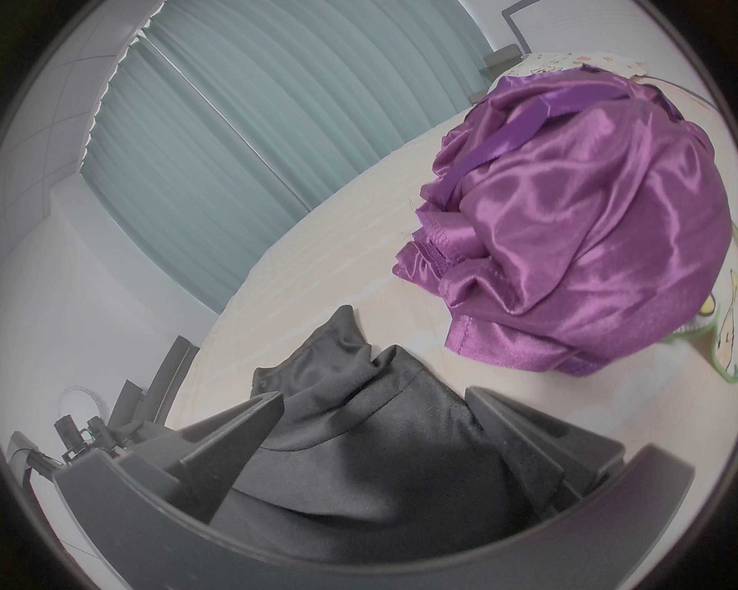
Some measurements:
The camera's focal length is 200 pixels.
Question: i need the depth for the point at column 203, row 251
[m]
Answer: It's roughly 1.496 m from the lens.

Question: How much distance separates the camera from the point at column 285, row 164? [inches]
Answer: I'd say 44.2 in.

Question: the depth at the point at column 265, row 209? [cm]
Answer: Around 132.4 cm.

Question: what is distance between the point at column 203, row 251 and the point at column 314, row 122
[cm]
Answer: I get 146.1 cm.

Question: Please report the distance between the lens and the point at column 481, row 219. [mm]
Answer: Roughly 65 mm from the viewpoint.

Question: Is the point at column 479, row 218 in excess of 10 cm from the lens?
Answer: No.

